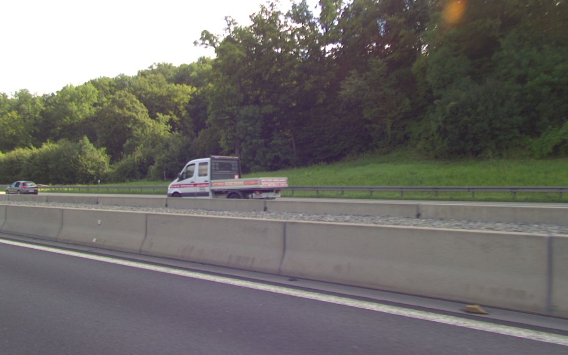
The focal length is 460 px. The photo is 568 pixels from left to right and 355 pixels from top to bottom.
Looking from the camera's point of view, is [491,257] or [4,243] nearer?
[491,257]

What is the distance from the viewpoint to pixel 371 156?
5212 centimetres

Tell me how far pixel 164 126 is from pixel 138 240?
68801 millimetres

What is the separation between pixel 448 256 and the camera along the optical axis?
6040mm

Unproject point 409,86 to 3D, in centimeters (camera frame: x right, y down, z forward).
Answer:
(1322, -948, 5129)

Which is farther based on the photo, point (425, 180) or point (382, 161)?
point (382, 161)

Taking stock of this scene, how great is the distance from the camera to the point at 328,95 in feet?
183

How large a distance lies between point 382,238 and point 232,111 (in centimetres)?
4862

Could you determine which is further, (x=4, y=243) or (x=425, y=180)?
(x=425, y=180)

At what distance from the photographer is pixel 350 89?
48.4 m

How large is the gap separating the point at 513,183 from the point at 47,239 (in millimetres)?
28131

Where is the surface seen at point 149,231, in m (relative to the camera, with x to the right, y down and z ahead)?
(-2.81, 1.09, 9.24)

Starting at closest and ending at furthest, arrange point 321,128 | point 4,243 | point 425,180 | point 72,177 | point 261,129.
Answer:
point 4,243 < point 425,180 < point 321,128 < point 261,129 < point 72,177

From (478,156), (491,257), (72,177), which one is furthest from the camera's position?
(72,177)

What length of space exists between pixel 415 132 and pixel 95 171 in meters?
45.2

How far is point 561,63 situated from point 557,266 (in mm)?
42336

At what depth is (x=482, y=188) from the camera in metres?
27.1

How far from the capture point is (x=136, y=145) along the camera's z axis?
73.2m

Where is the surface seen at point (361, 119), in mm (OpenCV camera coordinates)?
(8308, -6155, 51457)

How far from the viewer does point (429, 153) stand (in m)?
46.3

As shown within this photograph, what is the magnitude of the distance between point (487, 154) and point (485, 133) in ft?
7.28

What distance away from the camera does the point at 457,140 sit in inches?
1604

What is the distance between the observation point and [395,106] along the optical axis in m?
49.2
